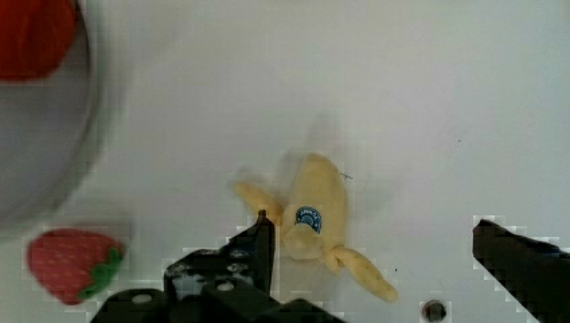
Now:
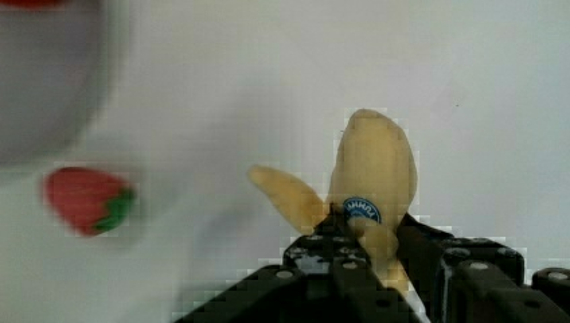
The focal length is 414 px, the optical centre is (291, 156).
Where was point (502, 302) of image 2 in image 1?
on the gripper
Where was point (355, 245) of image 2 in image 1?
on the gripper
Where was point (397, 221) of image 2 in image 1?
moved
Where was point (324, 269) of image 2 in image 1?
on the gripper
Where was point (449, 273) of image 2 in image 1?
on the gripper
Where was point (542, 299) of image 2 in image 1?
on the gripper
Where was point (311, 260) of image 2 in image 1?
on the gripper
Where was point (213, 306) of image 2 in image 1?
on the gripper
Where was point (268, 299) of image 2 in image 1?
on the gripper
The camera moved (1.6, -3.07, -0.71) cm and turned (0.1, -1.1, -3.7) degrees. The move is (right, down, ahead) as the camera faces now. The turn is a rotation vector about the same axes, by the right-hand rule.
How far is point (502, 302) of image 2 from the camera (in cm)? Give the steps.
In image 1: it moves with the camera, so can't triangulate
Estimated depth ≈ 9.0 cm
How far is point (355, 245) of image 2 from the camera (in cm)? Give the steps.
In image 1: it moves with the camera, so can't triangulate
Estimated depth ≈ 13.3 cm
